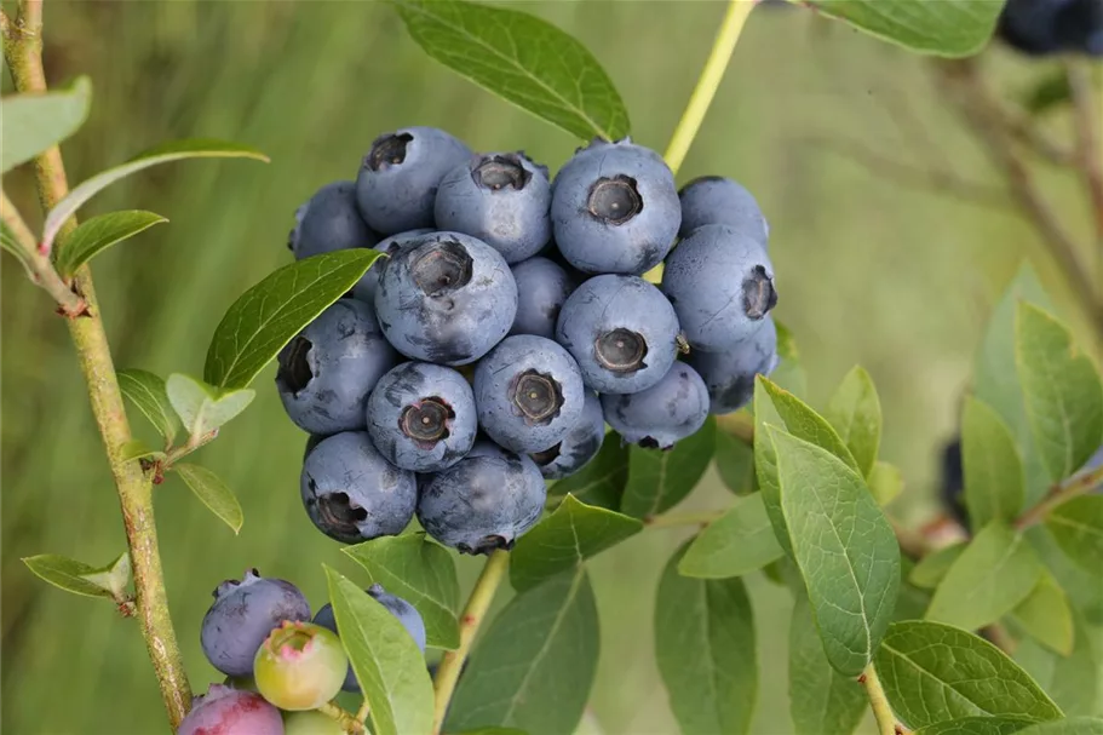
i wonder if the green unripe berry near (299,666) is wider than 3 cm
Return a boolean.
false
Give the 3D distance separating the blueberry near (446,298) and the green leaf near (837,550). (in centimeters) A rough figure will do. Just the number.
6
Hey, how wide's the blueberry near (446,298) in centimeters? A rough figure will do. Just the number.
2
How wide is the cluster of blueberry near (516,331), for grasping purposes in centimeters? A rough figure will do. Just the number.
7
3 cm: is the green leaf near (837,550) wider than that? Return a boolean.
false
